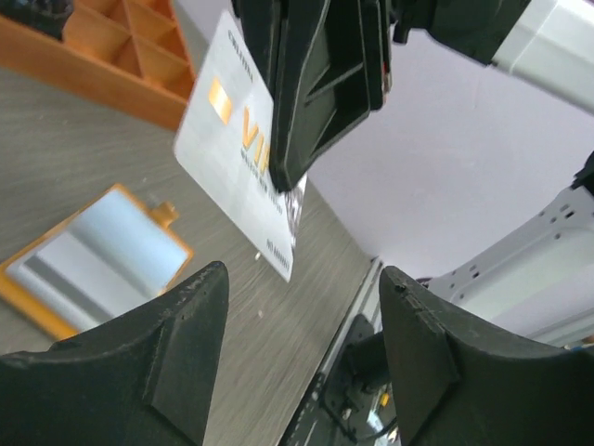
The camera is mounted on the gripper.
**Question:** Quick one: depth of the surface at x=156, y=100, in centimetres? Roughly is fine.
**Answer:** 47 cm or so.

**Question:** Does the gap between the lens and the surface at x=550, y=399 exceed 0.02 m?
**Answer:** Yes

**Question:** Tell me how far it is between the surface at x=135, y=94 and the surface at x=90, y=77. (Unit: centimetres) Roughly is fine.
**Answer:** 5 cm or so.

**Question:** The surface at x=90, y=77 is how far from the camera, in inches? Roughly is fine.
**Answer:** Close to 16 in.

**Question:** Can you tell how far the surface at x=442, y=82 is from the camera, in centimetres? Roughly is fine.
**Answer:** Somewhere near 66 cm.

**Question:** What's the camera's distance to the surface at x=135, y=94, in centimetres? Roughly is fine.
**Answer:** I'd say 45 cm.

